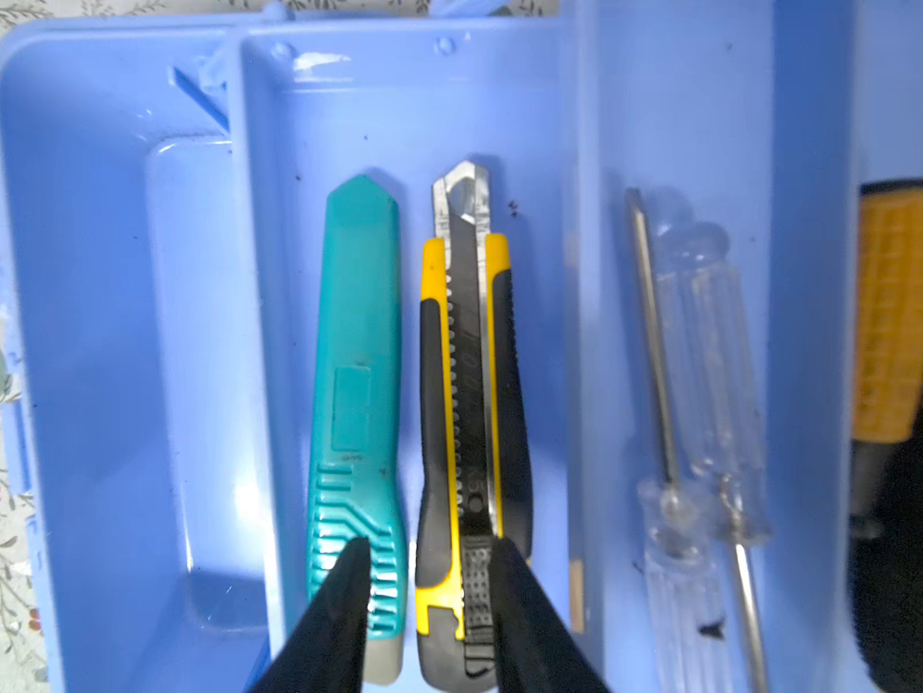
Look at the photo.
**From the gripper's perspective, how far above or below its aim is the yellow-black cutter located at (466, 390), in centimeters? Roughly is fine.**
Up 2 cm.

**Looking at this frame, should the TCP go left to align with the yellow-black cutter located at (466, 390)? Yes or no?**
No.

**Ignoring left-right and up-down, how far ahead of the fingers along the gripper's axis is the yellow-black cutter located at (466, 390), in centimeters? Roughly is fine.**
4 cm.

